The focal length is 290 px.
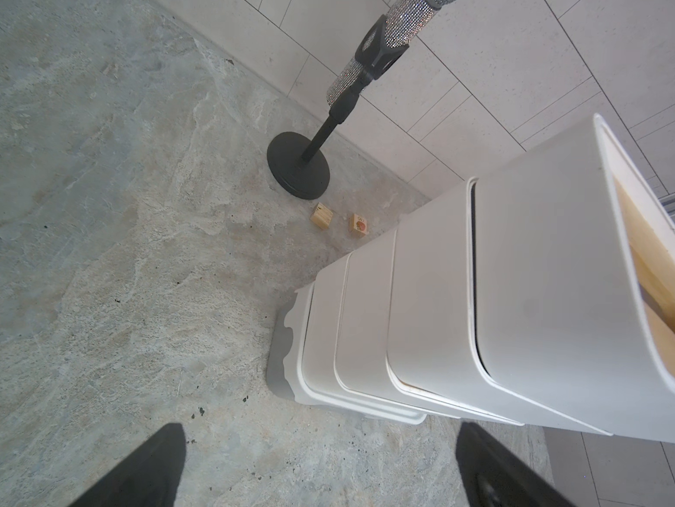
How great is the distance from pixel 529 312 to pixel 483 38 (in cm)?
50.0

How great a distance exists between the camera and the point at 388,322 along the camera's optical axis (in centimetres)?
19.4

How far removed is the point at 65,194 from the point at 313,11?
0.41 metres

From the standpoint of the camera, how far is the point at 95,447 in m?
0.23

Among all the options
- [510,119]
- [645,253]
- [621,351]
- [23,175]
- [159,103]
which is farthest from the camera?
[510,119]

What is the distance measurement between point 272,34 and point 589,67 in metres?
0.51

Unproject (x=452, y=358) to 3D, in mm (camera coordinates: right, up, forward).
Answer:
(58, -50, 148)

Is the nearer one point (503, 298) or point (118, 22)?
point (503, 298)

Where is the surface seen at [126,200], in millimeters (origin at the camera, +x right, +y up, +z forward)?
(-232, 54, 310)

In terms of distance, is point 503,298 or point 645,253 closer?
point 503,298

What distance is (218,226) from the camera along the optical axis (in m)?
0.36

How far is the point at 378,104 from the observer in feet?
1.87

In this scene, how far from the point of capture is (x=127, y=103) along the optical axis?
0.35 meters

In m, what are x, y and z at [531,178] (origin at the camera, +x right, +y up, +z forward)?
(0.097, 0.035, 0.153)

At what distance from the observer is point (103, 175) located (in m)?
0.31

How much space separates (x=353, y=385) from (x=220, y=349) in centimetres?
17.2

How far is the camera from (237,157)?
16.49 inches

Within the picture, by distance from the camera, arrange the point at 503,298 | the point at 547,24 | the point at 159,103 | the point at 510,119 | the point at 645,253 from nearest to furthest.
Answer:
the point at 503,298, the point at 645,253, the point at 159,103, the point at 547,24, the point at 510,119

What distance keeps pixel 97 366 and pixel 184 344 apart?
0.07 metres

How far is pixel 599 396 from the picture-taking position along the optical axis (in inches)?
4.43

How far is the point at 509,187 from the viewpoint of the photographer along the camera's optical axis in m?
0.16

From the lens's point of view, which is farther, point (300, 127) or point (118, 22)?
point (300, 127)

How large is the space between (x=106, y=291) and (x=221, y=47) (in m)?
0.40
